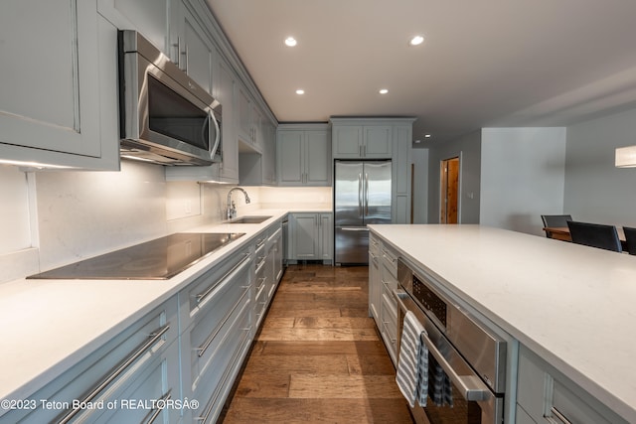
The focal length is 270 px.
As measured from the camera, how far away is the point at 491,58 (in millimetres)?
2416

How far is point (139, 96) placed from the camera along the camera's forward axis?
1.01 m

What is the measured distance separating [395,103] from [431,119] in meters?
1.17

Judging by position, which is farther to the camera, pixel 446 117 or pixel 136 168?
pixel 446 117

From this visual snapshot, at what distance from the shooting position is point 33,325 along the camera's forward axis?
619mm

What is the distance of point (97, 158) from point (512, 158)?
618cm

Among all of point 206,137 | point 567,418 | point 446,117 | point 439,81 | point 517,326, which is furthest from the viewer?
point 446,117

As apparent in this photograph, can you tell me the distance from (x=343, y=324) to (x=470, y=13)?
8.45 ft

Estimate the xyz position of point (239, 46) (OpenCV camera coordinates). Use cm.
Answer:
(-65, -139, 223)

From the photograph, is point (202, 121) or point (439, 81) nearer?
point (202, 121)

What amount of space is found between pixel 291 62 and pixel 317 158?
215 cm

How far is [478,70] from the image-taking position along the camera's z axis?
264 cm

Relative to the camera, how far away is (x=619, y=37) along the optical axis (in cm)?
211

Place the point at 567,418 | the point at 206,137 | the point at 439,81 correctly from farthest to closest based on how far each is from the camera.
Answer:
1. the point at 439,81
2. the point at 206,137
3. the point at 567,418

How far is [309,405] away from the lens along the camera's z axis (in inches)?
59.0

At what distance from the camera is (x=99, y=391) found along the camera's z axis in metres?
0.61

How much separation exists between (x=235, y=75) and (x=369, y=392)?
2694mm

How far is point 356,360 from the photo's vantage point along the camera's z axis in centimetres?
189

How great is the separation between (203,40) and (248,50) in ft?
2.03

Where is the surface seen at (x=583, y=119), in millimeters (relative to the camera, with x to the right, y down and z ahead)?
(4442, -1544, 4449)

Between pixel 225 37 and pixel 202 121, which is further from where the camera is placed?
pixel 225 37

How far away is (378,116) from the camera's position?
13.6 feet

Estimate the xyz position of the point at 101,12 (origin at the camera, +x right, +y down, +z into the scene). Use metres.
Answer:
(-0.73, -0.68, 0.90)
